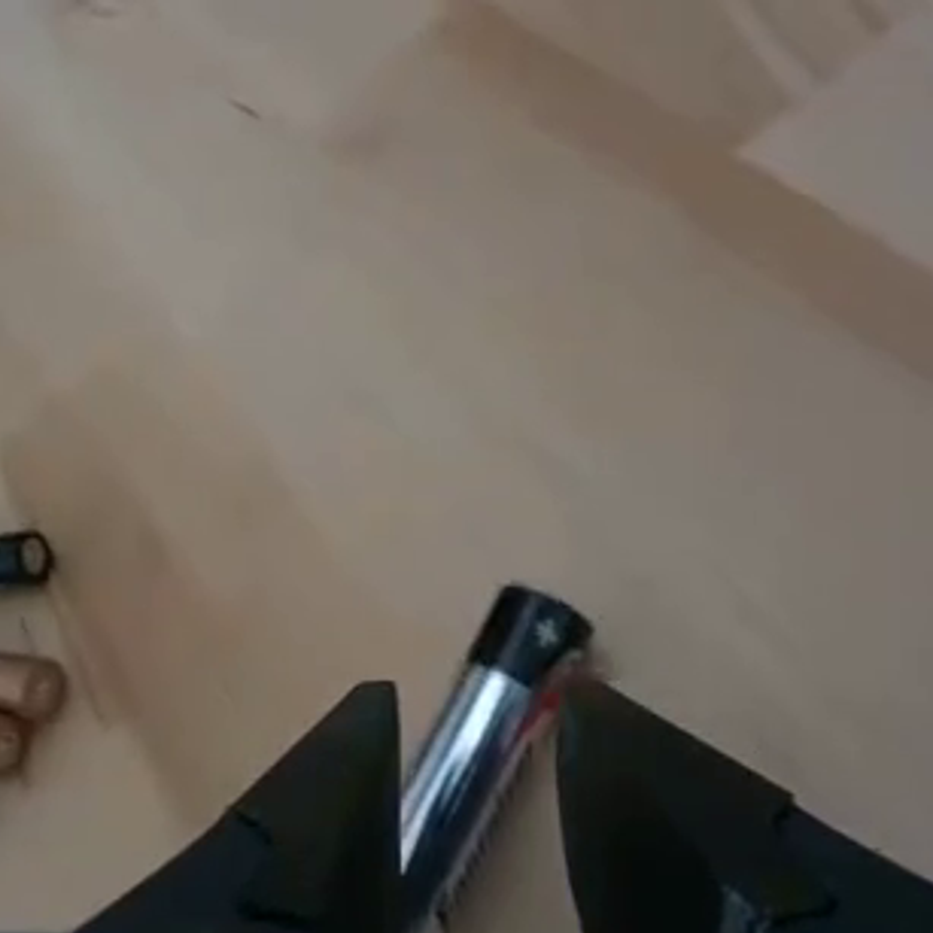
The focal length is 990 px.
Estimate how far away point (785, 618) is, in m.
0.129
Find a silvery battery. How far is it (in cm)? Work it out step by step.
Pixel: (475, 758)
Opposite edges: (422, 744), (508, 789)
Apparent size = sqrt((508 - 422)^2 + (789 - 744)^2) = 97 px
Physical size ≈ 1.2 cm
Depth = focal length * physical size / apparent size = 990 * 1.2 / 97 = 12.2 cm
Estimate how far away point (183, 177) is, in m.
0.220
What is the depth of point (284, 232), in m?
0.199
